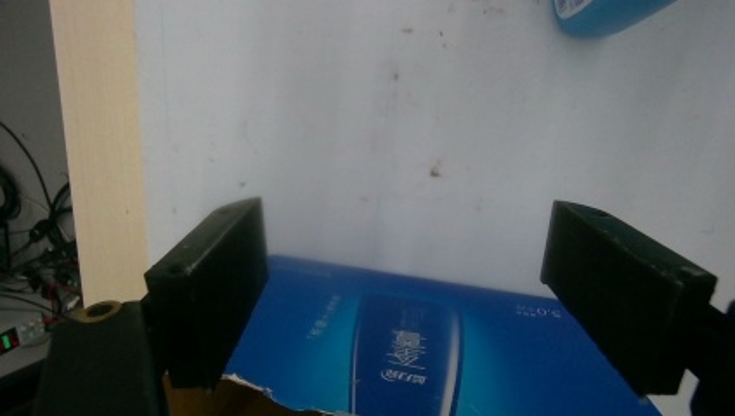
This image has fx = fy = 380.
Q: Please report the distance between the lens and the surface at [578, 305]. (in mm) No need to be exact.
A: ~91 millimetres.
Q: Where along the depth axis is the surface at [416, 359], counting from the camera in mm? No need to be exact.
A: ~195 millimetres.
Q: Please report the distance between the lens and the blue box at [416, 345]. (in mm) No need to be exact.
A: ~206 millimetres.
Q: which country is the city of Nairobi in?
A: Kenya
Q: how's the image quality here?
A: It's a bit soft and grainy, with fairly dull lighting.
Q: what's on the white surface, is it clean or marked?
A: small dark specks and smudges
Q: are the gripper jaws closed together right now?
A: No, they're wide apart.
